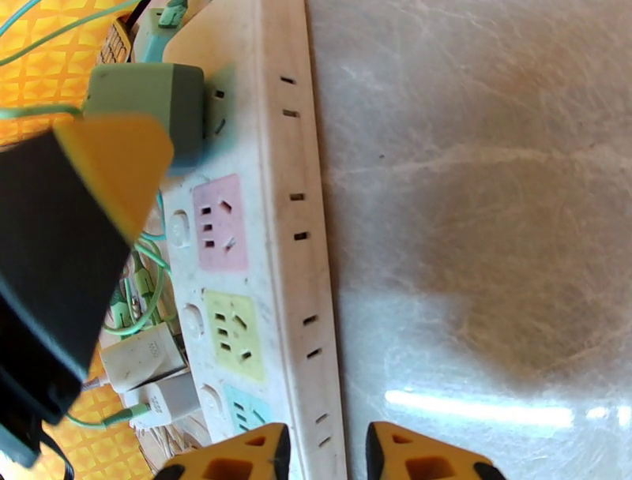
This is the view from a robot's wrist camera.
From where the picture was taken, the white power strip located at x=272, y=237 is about 10.5 centimeters away.
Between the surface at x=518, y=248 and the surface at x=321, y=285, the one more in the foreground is the surface at x=518, y=248.
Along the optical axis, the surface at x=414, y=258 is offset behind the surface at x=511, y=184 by 2.4 centimeters.
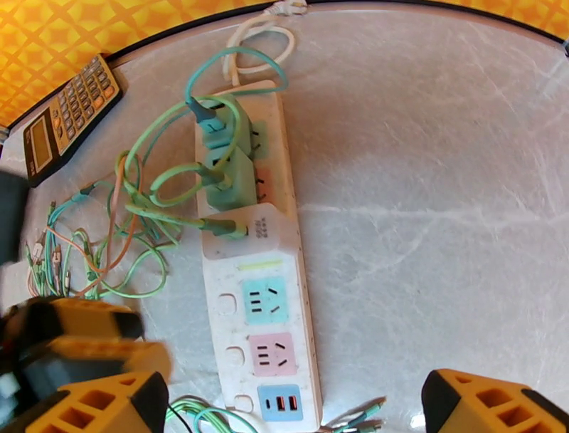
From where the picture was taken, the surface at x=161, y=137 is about 28.8 centimeters away.
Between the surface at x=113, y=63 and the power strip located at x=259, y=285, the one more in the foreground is the power strip located at x=259, y=285.
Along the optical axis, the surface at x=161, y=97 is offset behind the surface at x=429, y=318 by 6.5 centimeters.
